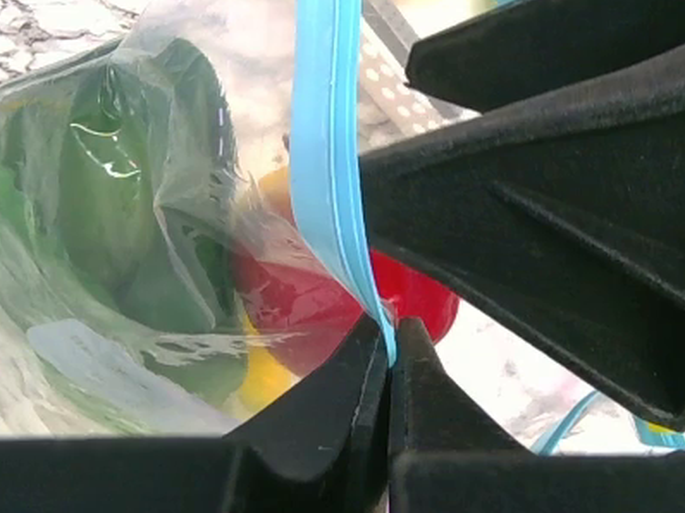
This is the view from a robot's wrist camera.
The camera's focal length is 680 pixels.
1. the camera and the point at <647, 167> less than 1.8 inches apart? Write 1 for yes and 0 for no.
0
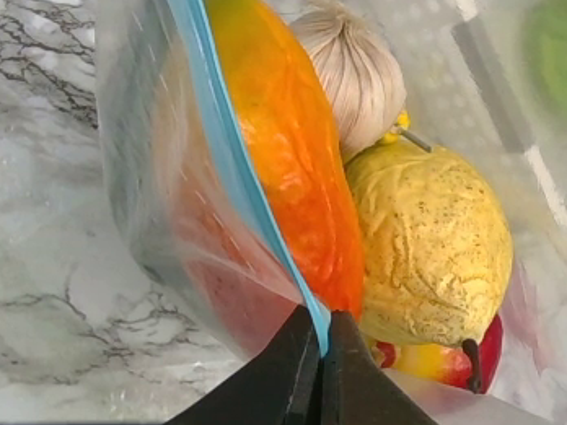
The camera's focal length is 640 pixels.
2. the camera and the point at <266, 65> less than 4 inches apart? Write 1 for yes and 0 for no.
0
